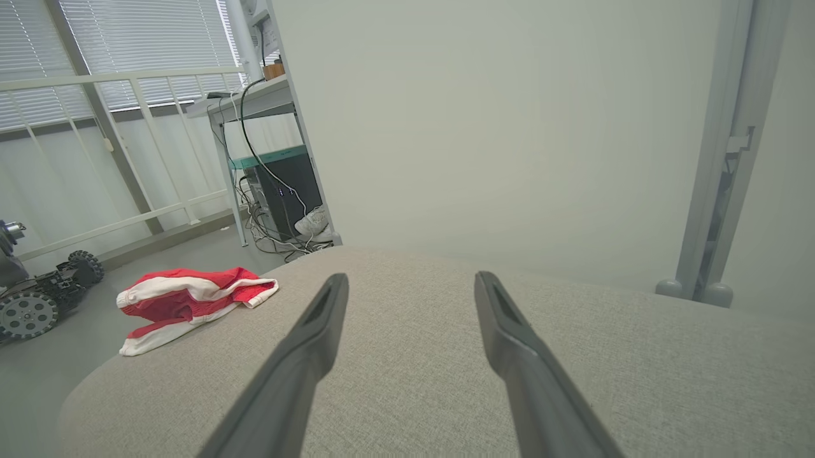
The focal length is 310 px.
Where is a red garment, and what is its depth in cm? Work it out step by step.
Pixel: (182, 298)
Opposite edges: (178, 269), (201, 324)
Span in pixels = √((201 - 178)² + (324 - 269)²) = 60 px
Real span ≈ 7.7 cm
Distance from the camera = focal length × real span / span in pixels = 310 × 7.7 / 60 = 39.8 cm
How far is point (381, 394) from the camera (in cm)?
25.3
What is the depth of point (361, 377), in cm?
27.5
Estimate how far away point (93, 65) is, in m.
1.647
